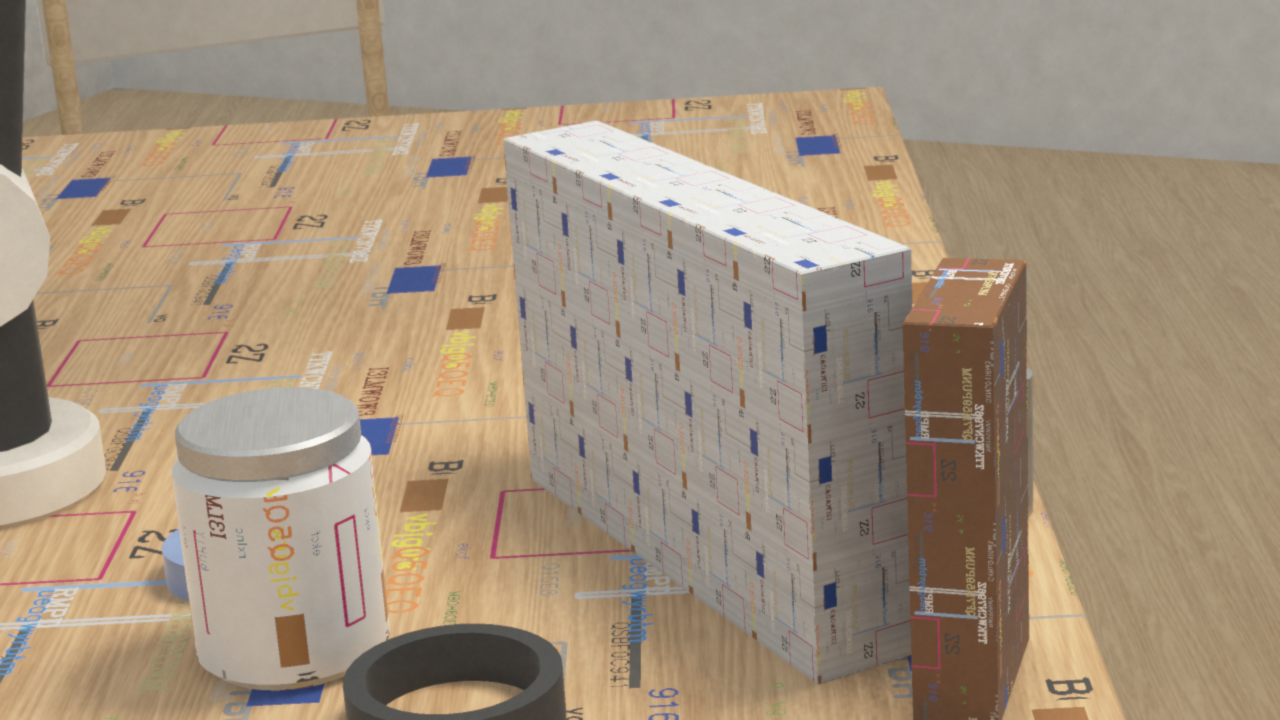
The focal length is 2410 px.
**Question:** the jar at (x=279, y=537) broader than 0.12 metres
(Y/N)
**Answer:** N

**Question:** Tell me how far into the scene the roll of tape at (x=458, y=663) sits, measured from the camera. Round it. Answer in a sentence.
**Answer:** From the look of it, the roll of tape at (x=458, y=663) is 1.08 metres from the camera.

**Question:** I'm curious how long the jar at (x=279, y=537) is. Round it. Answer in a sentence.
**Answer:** The longest measurement of the jar at (x=279, y=537) is around 0.14 metres.

